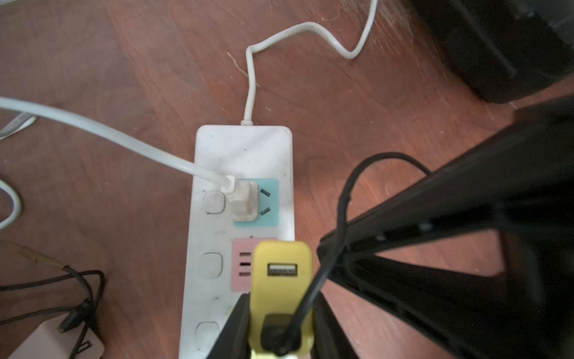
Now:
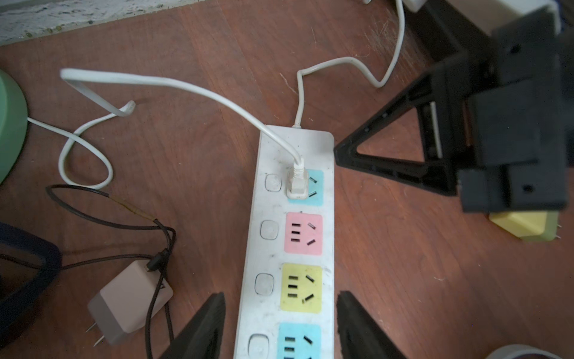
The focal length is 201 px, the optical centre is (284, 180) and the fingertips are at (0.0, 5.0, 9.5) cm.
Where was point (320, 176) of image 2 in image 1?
[275, 186]
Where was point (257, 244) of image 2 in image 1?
[197, 285]
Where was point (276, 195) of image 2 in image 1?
[218, 219]
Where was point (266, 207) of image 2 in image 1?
[206, 236]
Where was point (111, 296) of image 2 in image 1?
out of view
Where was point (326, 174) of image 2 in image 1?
[282, 184]
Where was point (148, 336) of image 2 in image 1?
out of view
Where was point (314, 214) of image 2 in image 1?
[268, 238]
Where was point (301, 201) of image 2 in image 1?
[251, 223]
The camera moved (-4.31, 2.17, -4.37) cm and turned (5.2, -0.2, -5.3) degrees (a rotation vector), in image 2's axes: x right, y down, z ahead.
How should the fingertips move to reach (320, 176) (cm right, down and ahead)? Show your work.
Match in image 1: (275, 186)
Lens distortion: small
Corrected for the turn = (275, 186) rotated by (-5.2, 0.2, 5.3) degrees = (274, 203)
Parallax in x = 274 - 320 = -46 px
Pixels from centre = 274 - 284 = -10 px
Depth = (focal length × move right - pixels from centre × move ahead) / parallax = (201 × (-4.31) - (-10) × (-4.37)) / (-46) = (-866.31 - 43.7) / (-46) = -910.01 / (-46) = 19.8 cm
Right of the camera = (x - centre x) × depth / focal length = (320 - 284) × 19.8 / 201 = 3.5 cm
Down from the camera = (y - centre y) × depth / focal length = (176 - 180) × 19.8 / 201 = -0.4 cm
Offset = (right, down, depth) - fingertips = (3.5, -0.4, 19.8) - (0.0, 5.0, 9.5) = (3.5, -5.4, 10.3) cm
Would closing now pinch that exact spot? no
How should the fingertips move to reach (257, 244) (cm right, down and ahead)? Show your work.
Match in image 1: (197, 285)
Lens distortion: small
Corrected for the turn = (197, 285) rotated by (-5.2, 0.2, 5.3) degrees = (183, 300)
Parallax in x = 183 - 257 = -74 px
Pixels from centre = 183 - 284 = -101 px
Depth = (focal length × move right - pixels from centre × move ahead) / parallax = (201 × (-4.31) - (-101) × (-4.37)) / (-74) = (-866.31 - 441.37) / (-74) = -1307.68 / (-74) = 17.7 cm
Right of the camera ≈ -2.3 cm
Down from the camera ≈ 5.3 cm
Offset = (right, down, depth) - fingertips = (-2.3, 5.3, 17.7) - (0.0, 5.0, 9.5) = (-2.3, 0.3, 8.2) cm
Would closing now pinch that exact spot? no
